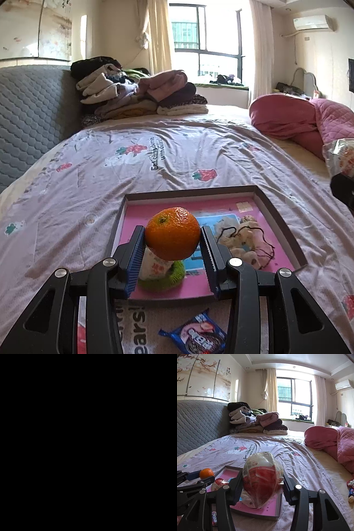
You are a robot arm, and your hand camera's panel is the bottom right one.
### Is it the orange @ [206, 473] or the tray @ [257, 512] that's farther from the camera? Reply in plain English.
The tray, by depth.

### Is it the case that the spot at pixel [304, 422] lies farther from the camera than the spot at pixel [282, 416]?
No.

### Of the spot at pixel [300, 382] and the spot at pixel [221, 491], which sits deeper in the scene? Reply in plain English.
The spot at pixel [300, 382] is deeper.

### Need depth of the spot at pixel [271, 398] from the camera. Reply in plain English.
Somewhere near 2.42 metres.

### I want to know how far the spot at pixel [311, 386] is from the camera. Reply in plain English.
2.72 metres from the camera.

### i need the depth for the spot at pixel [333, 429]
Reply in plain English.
About 0.64 metres.

